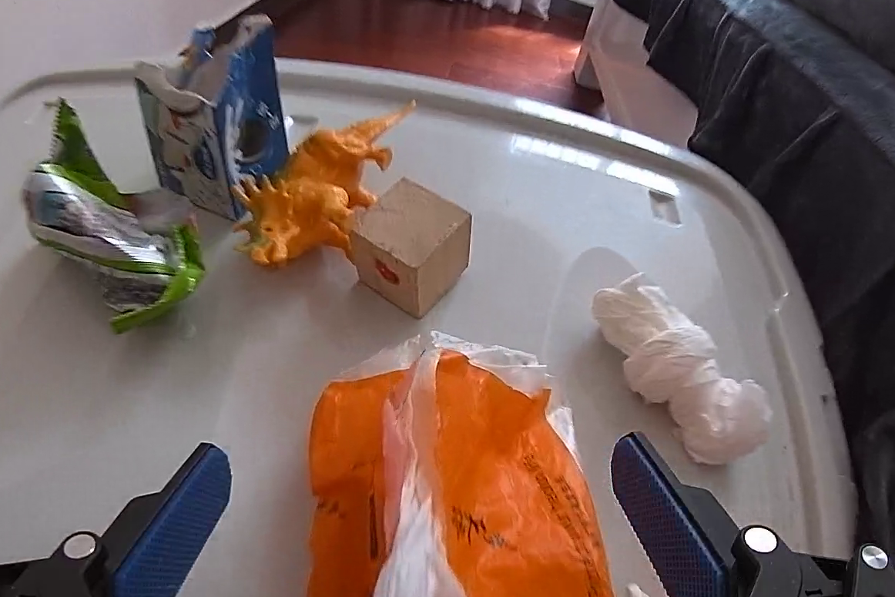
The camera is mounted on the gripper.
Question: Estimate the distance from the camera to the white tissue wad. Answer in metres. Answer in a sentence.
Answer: The white tissue wad is at a depth of 0.16 meters.

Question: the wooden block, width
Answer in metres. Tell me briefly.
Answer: The width of the wooden block is 0.05 meters.

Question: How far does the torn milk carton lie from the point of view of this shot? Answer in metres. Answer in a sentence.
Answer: Measured from the camera, the torn milk carton is 0.16 meters away.

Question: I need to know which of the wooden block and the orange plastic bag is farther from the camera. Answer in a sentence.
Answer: In this photo, of the wooden block and the orange plastic bag, the more distant one is the wooden block.

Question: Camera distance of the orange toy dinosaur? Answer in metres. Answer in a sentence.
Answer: By my estimate, the orange toy dinosaur is 0.18 meters from the camera.

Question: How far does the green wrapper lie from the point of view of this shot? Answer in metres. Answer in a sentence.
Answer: The green wrapper lies at roughly 0.14 meters from the camera.

